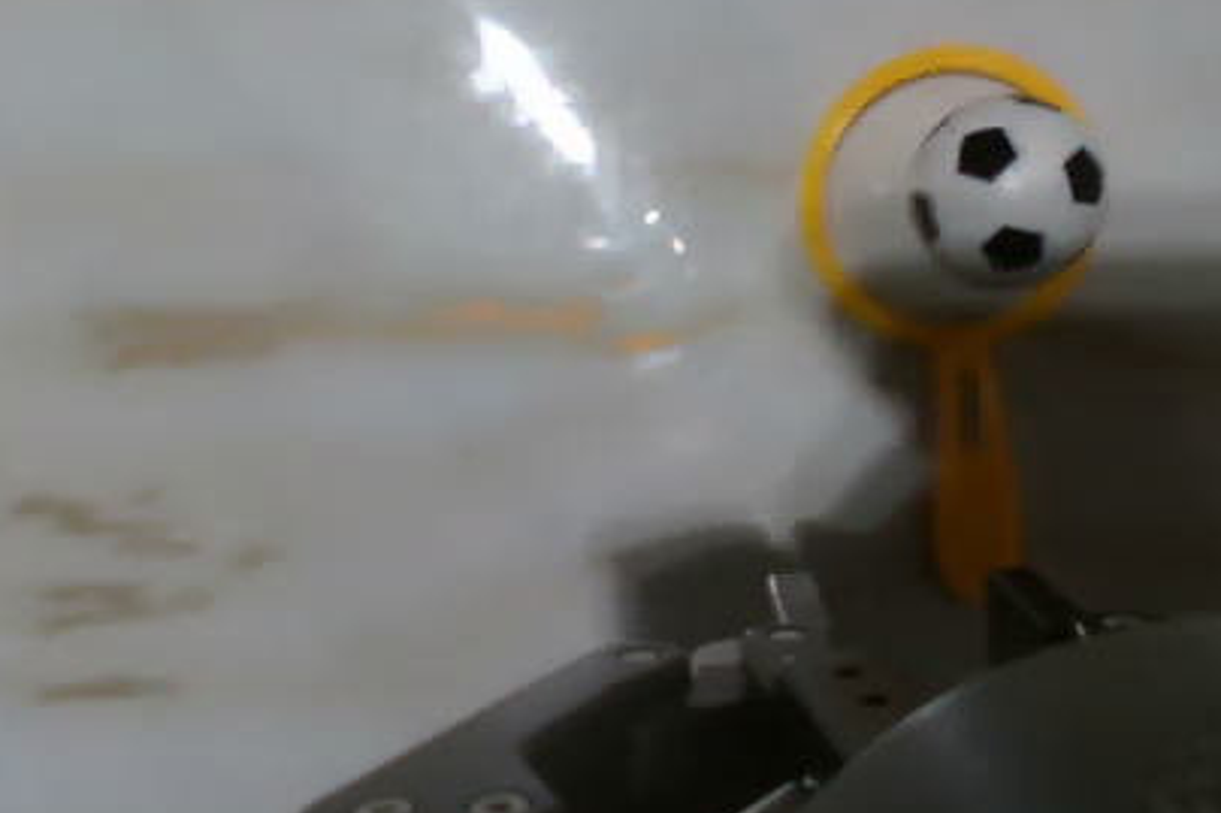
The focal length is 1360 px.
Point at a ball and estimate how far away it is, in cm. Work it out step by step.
Location: (1007, 176)
Endpoints: (914, 191), (1104, 191)
Apparent span = 1104 - 914 = 190 px
Physical span ≈ 3.4 cm
Distance = focal length * physical span / apparent span = 1360 * 3.4 / 190 = 24.3 cm
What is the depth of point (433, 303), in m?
0.275
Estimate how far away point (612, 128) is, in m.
0.272
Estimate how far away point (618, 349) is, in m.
0.276
